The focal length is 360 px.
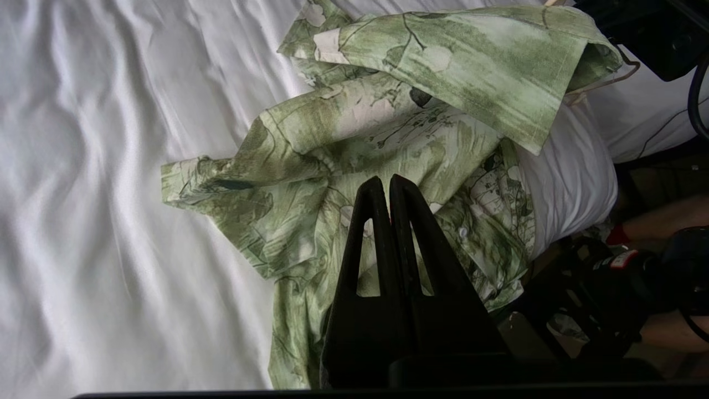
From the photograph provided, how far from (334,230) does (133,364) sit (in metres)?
0.195

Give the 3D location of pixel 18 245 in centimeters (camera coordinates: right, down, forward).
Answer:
(-25.6, 3.1, 27.3)

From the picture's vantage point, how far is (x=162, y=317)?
0.987ft

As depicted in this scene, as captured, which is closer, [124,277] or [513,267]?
[124,277]

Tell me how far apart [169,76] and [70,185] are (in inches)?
5.09

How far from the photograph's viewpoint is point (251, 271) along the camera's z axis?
1.078 feet

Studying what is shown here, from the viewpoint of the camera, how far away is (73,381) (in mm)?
271

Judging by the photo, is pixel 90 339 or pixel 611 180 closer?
pixel 90 339

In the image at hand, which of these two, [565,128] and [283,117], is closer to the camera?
[283,117]

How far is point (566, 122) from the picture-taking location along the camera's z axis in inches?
22.60

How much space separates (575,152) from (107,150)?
2.045 ft

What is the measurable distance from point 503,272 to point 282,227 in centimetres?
31.3

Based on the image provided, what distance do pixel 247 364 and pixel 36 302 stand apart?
167 millimetres

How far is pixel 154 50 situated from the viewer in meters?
0.338

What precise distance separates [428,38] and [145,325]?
0.994 feet

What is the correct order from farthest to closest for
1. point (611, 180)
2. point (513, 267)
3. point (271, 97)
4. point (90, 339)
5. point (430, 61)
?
point (611, 180), point (513, 267), point (271, 97), point (90, 339), point (430, 61)

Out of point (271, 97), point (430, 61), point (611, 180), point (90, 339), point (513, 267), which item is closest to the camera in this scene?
point (430, 61)

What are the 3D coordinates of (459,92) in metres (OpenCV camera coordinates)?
(0.059, -0.063, 0.204)

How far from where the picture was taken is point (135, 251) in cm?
30.0

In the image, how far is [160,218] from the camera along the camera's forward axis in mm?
309

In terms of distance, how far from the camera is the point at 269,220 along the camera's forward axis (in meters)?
0.337

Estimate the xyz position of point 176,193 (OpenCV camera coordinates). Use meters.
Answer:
(-0.150, -0.009, 0.301)

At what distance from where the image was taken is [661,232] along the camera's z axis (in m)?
1.224
